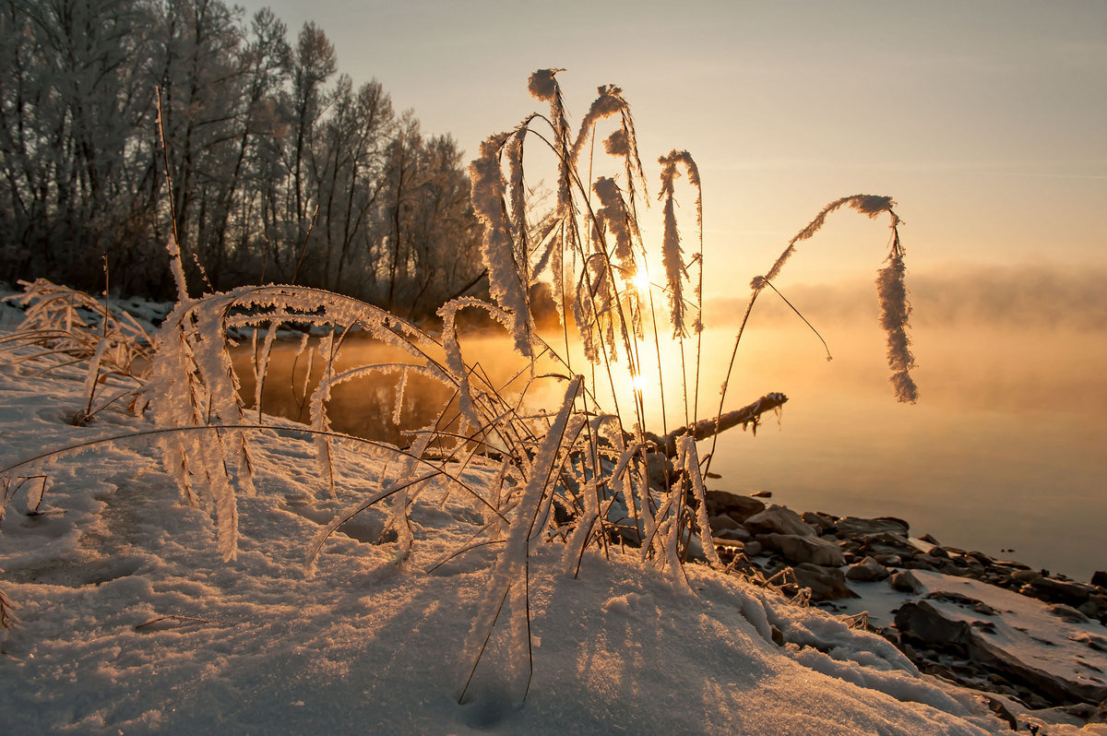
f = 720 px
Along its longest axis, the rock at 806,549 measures 0.40 metres.
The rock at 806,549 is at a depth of 3.30 metres.
